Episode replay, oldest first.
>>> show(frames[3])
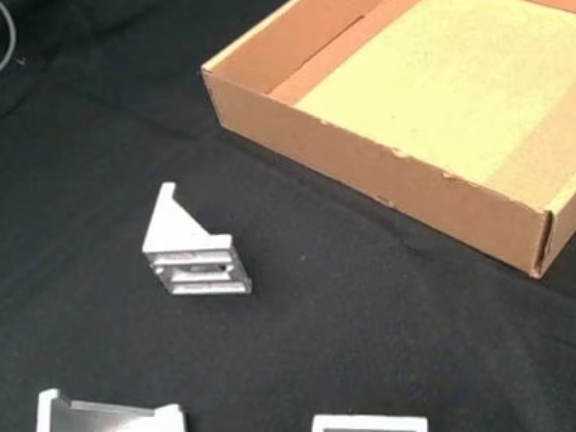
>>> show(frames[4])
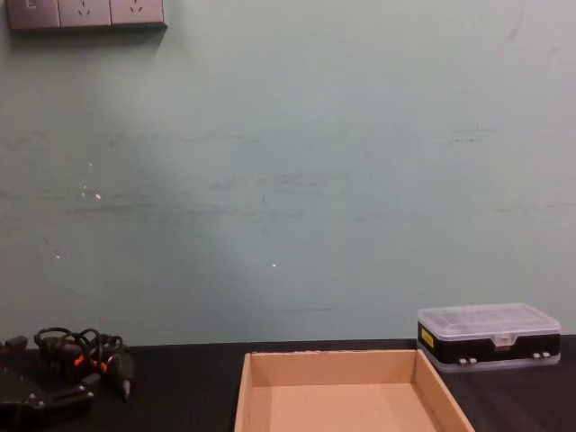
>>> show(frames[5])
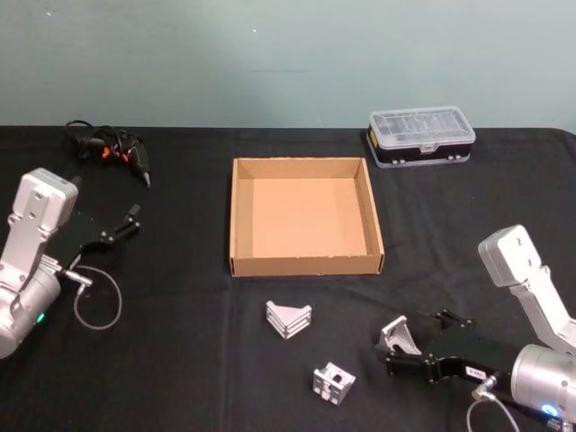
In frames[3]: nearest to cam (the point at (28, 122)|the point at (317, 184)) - the point at (317, 184)
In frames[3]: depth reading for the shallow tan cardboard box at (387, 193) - 28.2 cm
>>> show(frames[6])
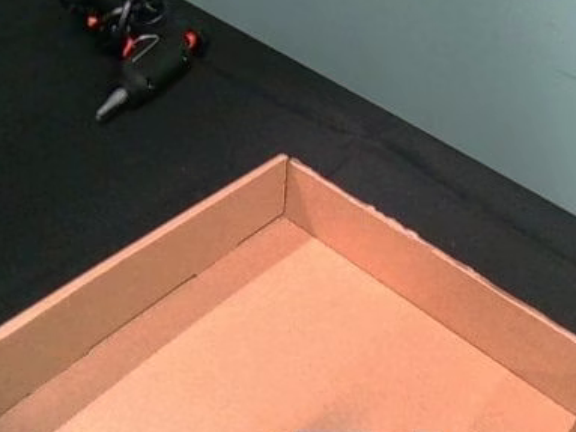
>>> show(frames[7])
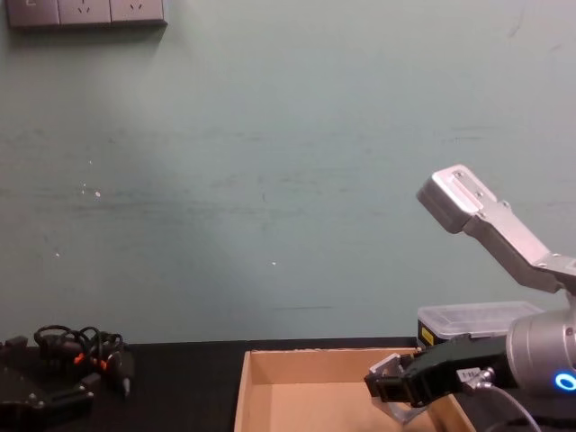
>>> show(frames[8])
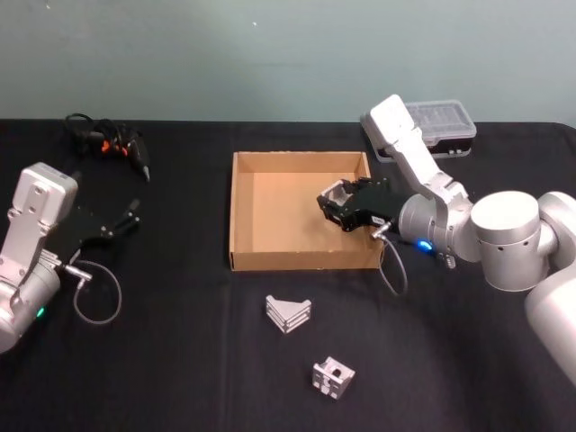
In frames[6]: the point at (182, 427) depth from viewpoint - 23.9 cm
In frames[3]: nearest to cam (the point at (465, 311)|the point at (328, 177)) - the point at (465, 311)
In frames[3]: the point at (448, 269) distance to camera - 25.9 cm
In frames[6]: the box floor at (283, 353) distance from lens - 26.9 cm
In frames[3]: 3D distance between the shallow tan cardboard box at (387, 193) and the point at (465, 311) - 7.0 cm
